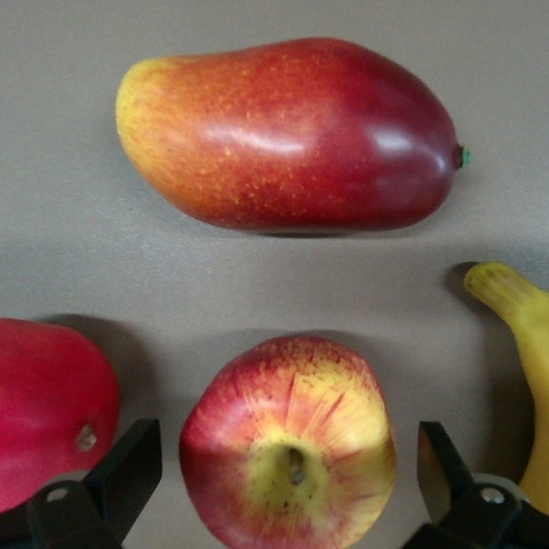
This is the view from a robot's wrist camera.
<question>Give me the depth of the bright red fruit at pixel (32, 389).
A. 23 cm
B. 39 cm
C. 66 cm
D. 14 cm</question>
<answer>D.</answer>
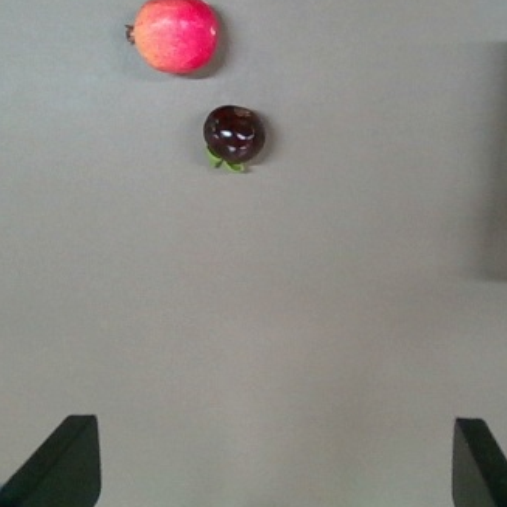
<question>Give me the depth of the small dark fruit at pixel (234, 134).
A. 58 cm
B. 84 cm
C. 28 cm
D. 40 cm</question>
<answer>A.</answer>
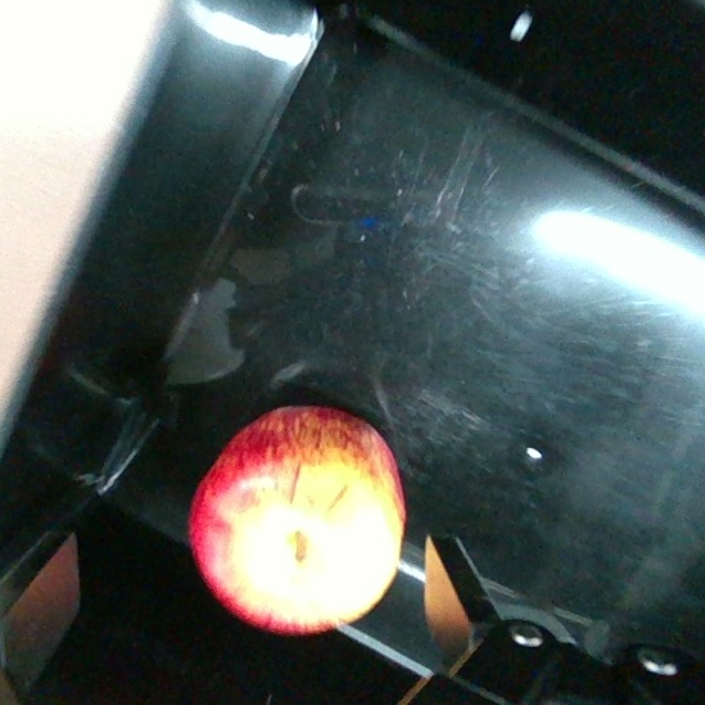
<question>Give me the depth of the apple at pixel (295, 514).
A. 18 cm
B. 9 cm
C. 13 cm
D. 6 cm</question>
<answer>A.</answer>
